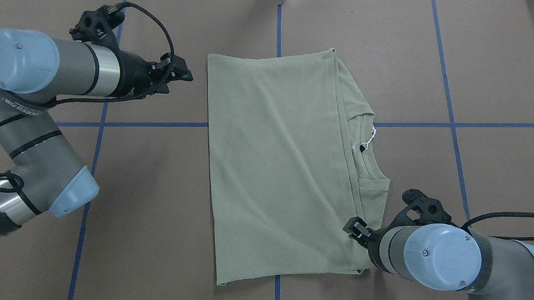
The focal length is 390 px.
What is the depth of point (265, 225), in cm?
78.9
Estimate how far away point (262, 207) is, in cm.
81.7
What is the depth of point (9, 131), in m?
0.532
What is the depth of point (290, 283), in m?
0.772
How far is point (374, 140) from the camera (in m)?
0.889
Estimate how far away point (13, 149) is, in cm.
54.1
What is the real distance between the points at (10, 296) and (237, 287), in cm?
43.7
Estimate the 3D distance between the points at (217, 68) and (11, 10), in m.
0.578
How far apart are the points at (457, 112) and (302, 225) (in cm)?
45.4
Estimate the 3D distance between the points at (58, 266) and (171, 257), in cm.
22.4
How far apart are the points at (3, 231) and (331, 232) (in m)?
0.544
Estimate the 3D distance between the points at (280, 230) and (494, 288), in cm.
41.1
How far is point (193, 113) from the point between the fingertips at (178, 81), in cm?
14.0
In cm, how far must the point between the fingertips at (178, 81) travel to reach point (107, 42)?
16.6
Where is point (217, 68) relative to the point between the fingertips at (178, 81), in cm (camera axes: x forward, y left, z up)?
16.0, -4.8, 6.8
